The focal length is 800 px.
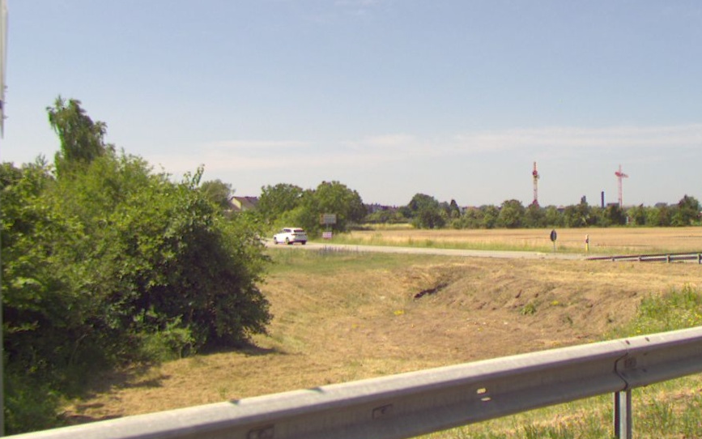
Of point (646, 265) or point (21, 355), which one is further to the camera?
point (646, 265)

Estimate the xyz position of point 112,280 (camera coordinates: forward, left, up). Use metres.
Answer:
(14.85, 4.37, -1.09)

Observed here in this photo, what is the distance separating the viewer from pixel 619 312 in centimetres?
2575

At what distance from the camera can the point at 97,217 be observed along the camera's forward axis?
48.4 ft

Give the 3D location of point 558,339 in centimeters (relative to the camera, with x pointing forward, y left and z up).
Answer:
(2460, -638, -354)

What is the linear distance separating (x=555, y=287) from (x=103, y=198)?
19.0 meters

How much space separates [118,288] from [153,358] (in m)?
1.60

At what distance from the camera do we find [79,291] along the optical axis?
13813mm

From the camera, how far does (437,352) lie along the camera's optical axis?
24.0m

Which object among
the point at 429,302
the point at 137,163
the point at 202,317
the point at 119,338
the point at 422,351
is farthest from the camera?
the point at 429,302

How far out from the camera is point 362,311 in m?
32.1

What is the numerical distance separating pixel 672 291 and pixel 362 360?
409 inches

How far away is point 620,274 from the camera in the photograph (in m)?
30.2

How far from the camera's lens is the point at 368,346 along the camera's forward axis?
2520 cm

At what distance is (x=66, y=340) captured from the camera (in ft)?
40.9

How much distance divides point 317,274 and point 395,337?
30.8ft

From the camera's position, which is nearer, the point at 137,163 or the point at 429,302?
the point at 137,163

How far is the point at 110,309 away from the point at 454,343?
1353 cm

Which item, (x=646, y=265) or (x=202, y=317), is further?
(x=646, y=265)

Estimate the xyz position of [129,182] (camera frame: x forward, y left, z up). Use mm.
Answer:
(15988, 4369, 702)

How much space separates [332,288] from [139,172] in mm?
18231

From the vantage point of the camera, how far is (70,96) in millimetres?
52188

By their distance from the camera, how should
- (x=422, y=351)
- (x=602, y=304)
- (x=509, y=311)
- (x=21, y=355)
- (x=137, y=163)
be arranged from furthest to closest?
1. (x=509, y=311)
2. (x=602, y=304)
3. (x=422, y=351)
4. (x=137, y=163)
5. (x=21, y=355)
